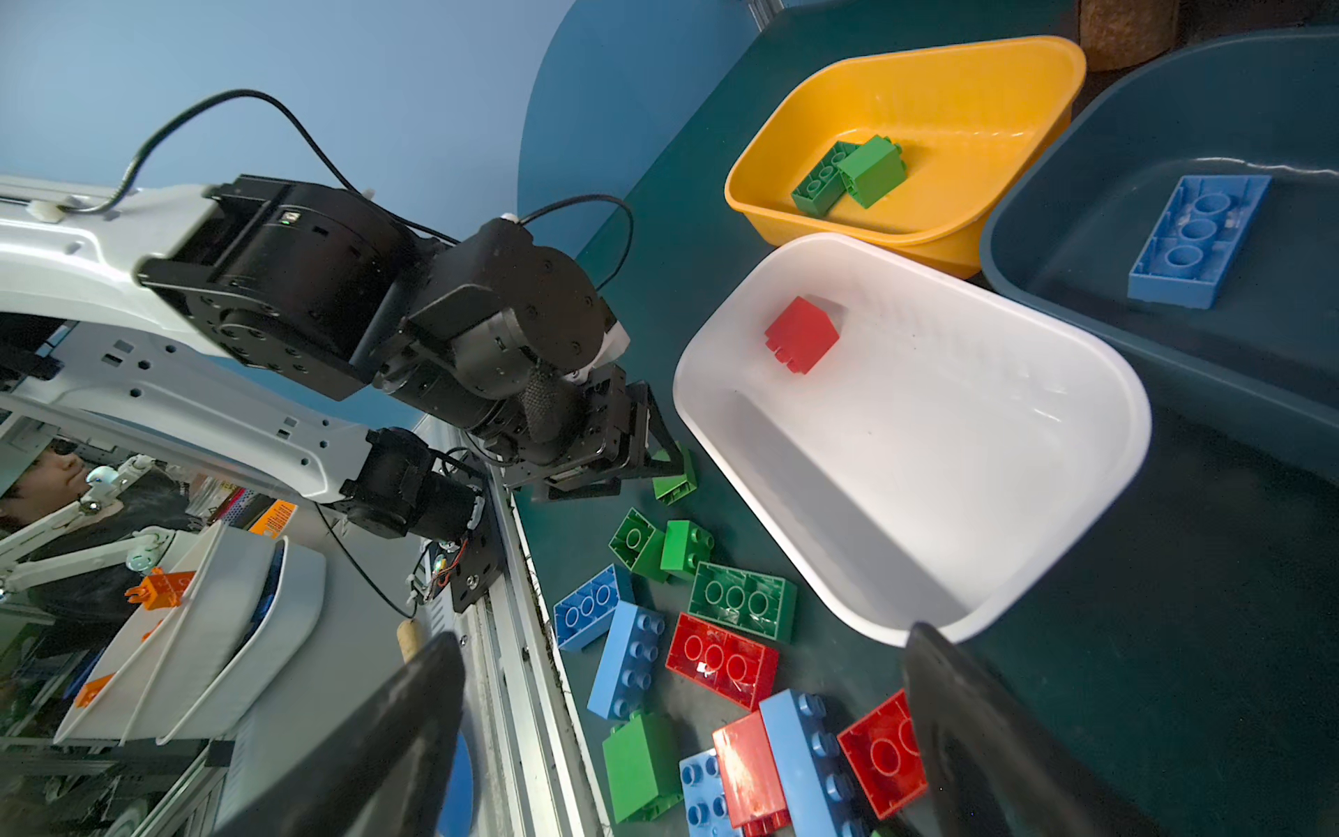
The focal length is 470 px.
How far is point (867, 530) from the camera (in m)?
0.283
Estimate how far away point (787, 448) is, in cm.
34.3
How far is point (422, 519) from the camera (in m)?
0.480
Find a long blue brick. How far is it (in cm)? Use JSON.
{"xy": [806, 751], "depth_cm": 22.1}
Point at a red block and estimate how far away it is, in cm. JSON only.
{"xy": [881, 748], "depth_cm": 21.8}
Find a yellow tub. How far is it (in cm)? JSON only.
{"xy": [969, 106], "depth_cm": 36.5}
